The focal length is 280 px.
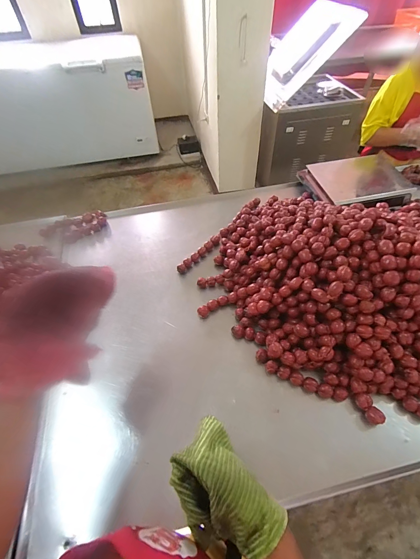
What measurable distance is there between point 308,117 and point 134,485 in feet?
7.573

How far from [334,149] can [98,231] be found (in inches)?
79.18

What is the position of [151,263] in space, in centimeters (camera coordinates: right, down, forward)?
(-21.9, -6.0, 103.0)

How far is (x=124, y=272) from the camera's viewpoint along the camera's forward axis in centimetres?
98.3

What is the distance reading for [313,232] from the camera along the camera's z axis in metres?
0.838

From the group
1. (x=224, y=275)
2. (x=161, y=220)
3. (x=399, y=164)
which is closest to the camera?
(x=224, y=275)

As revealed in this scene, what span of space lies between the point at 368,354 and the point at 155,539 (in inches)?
23.00

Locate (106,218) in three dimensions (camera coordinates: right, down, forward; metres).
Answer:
(-0.440, -0.260, 1.180)

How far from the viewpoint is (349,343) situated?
711 mm

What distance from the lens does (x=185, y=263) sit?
3.266ft

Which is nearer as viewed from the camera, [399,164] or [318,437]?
[318,437]

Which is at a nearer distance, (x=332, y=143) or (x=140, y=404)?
(x=140, y=404)

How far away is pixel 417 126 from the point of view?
1.141 meters

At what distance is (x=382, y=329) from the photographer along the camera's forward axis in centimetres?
69.8

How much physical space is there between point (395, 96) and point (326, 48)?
790mm

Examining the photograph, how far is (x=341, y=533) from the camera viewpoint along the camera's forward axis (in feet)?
3.941

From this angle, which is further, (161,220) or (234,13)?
(234,13)

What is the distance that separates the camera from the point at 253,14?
63.56 inches

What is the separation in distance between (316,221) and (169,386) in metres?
0.663

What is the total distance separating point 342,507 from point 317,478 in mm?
798

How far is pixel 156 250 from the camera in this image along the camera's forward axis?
1.077 meters

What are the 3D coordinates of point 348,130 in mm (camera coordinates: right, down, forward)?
(1062, -1144, 2117)

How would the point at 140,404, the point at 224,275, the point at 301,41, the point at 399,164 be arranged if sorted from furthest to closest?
the point at 301,41
the point at 399,164
the point at 224,275
the point at 140,404
